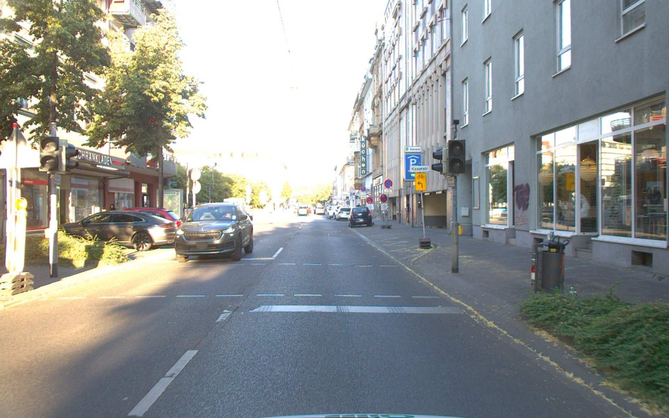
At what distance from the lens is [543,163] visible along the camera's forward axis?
19979 mm

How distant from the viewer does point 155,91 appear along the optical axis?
24350 millimetres

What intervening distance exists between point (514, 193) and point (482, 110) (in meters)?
4.13

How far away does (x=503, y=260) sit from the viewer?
14.6 metres

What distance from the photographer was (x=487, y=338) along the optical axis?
6795mm

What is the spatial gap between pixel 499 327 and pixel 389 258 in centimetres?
998

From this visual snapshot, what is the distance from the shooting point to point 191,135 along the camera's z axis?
27.6 m

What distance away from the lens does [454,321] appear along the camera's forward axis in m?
7.82

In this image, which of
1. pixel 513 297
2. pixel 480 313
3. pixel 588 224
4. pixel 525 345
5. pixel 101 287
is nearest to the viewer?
pixel 525 345

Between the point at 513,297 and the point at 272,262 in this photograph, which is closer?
the point at 513,297

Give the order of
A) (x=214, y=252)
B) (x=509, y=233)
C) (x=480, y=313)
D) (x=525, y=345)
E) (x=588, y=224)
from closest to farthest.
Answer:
(x=525, y=345)
(x=480, y=313)
(x=588, y=224)
(x=214, y=252)
(x=509, y=233)

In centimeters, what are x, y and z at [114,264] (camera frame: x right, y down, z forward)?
(-613, 152, 1531)

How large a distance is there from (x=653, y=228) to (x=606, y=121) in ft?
9.05

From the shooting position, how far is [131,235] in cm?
2071

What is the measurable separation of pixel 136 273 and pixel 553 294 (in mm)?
9851

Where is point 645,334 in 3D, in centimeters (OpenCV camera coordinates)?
(270, 108, 496)

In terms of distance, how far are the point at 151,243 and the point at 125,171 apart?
13.1 meters

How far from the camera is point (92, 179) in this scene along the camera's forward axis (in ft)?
105

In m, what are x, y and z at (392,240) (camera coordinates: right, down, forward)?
(2.40, 1.52, 25.64)

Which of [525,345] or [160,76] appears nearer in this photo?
[525,345]

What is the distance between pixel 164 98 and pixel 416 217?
62.7 feet

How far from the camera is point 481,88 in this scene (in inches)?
873

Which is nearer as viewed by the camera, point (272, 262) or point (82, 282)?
point (82, 282)
